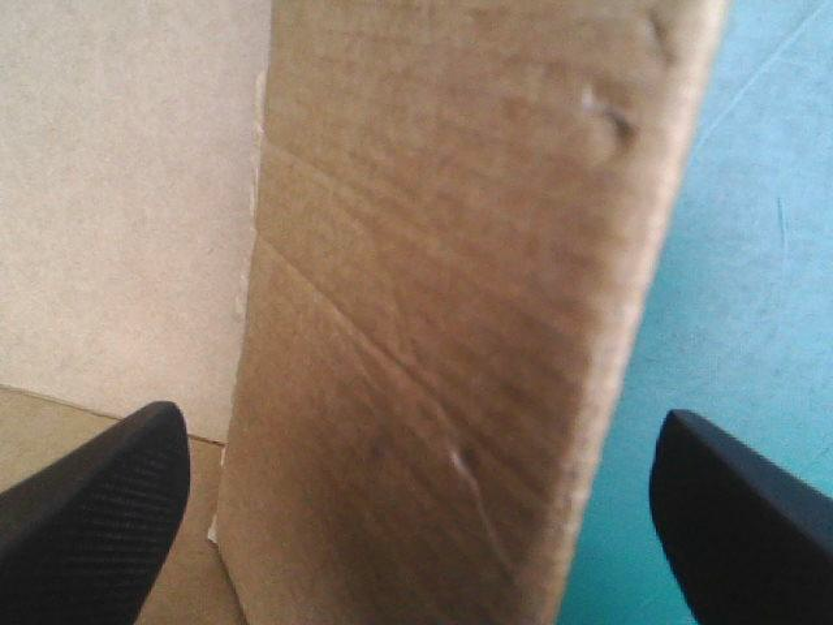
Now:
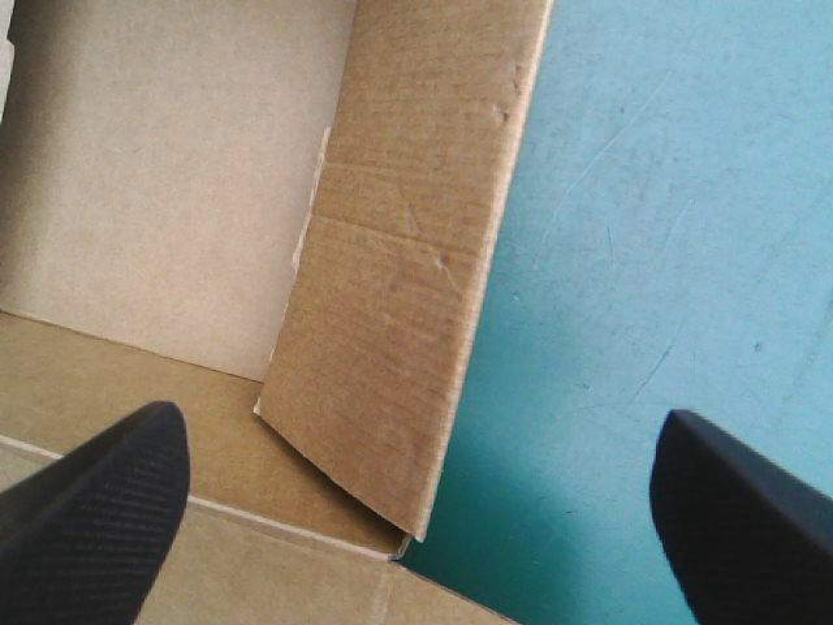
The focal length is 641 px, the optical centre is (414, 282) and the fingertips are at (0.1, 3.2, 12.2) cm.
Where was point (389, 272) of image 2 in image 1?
[368, 420]
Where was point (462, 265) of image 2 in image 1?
[508, 500]
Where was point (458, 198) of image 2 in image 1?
[496, 328]
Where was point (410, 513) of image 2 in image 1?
out of view
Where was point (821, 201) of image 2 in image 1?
out of view
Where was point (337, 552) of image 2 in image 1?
out of view
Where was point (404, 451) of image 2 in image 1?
out of view
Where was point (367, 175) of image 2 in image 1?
[323, 190]
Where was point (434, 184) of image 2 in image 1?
[439, 265]
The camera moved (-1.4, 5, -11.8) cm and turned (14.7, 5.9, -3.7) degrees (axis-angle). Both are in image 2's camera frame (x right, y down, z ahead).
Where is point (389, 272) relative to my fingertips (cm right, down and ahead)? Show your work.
In image 1: (368, 420)
Lens distortion: small
Corrected for the turn = (368, 420) rotated by (-14.7, -5.9, 3.7) degrees = (277, 604)
Shift in y = 604 − 272 = 332 px
Pixels from centre = 604 − 282 = 322 px
Depth = (focal length × move down − pixels from centre × move ahead) / shift = (641 × 5 − 322 × (-11.8)) / 332 = (3205 − (-3799.6)) / 332 = 7004.6 / 332 = 21.1 cm
Right of the camera = (x − centre x) × depth / focal length = (389 − 414) × 21.1 / 641 = -0.8 cm
Down from the camera = (y − centre y) × depth / focal length = (272 − 282) × 21.1 / 641 = -0.3 cm
From the fingertips = (right, down, depth) − fingertips = (-0.8, -0.3, 21.1) − (0.1, 3.2, 12.2) = (-0.9, -3.5, 8.9) cm
If I closed now, would that point be between the fingertips? no
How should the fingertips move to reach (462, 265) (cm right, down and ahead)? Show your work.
In image 1: (508, 500)
Lens distortion: small
Corrected for the turn = (508, 500) rotated by (-14.7, -5.9, 3.7) degrees = (427, 707)
Shift in y = 707 − 265 = 442 px
Pixels from centre = 707 − 282 = 425 px
Depth = (focal length × move down − pixels from centre × move ahead) / shift = (641 × 5 − 425 × (-11.8)) / 442 = (3205 − (-5015)) / 442 = 8220 / 442 = 18.6 cm
Right of the camera = (x − centre x) × depth / focal length = (462 − 414) × 18.6 / 641 = 1.4 cm
Down from the camera = (y − centre y) × depth / focal length = (265 − 282) × 18.6 / 641 = -0.5 cm
From the fingertips = (right, down, depth) − fingertips = (1.4, -0.5, 18.6) − (0.1, 3.2, 12.2) = (1.3, -3.7, 6.4) cm
If I closed now, would that point be between the fingertips? no
